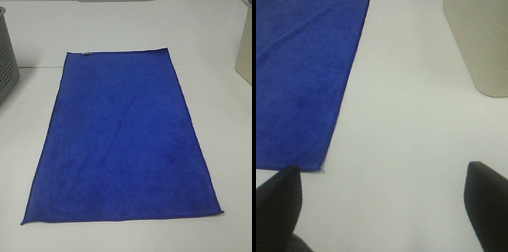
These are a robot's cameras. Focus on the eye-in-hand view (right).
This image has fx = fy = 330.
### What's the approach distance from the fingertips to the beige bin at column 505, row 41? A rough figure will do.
approx. 23 centimeters

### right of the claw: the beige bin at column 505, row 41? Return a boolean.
true

